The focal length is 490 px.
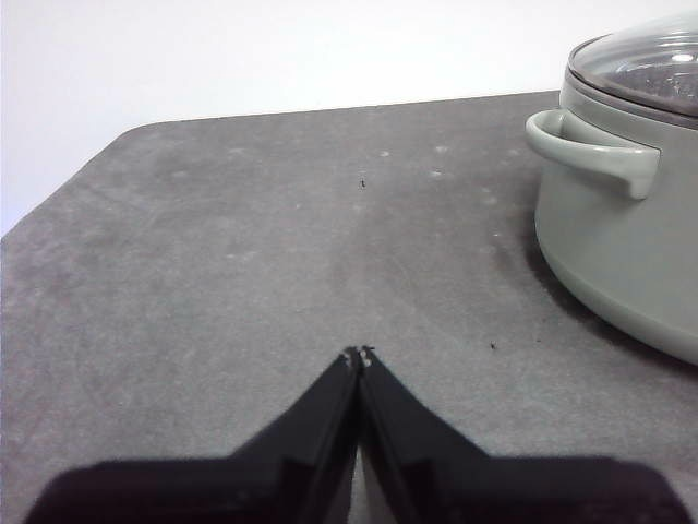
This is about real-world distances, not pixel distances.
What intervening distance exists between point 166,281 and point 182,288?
0.067ft

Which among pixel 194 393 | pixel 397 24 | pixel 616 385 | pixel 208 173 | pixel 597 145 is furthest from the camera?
pixel 397 24

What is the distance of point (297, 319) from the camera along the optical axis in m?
0.339

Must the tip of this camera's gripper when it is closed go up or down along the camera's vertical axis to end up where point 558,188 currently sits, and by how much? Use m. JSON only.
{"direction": "up", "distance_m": 0.071}

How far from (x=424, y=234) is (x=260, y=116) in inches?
17.58

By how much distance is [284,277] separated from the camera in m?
0.382

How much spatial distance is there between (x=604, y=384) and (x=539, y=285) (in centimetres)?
9.3

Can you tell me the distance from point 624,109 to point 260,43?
59.2 centimetres

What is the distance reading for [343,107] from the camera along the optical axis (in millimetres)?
763

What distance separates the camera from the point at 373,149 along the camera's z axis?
1.970 feet

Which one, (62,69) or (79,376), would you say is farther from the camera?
(62,69)

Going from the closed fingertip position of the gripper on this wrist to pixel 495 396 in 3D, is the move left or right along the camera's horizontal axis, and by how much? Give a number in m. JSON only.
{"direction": "right", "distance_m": 0.075}

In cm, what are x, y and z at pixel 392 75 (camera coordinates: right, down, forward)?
(5.2, -28.0, 74.4)

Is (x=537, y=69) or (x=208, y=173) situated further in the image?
(x=537, y=69)

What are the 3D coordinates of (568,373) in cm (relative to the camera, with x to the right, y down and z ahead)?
(11.9, 6.2, 27.9)

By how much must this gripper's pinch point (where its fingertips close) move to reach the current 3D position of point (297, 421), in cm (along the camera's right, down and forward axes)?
(-1.1, 0.2, -4.3)

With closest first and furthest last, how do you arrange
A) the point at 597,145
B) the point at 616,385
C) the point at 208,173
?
the point at 597,145 → the point at 616,385 → the point at 208,173

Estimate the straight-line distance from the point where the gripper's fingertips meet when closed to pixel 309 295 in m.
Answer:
0.231

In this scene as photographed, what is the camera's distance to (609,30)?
716 mm

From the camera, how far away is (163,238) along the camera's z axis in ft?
1.479

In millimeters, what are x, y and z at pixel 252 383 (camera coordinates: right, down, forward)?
(-62, 71, 292)

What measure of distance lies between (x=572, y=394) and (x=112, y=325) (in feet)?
0.980

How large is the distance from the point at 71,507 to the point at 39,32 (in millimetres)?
828

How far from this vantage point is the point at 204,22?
0.690 m

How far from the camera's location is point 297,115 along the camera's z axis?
2.467 ft

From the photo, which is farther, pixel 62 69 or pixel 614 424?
pixel 62 69

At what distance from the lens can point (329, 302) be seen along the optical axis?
0.352 meters
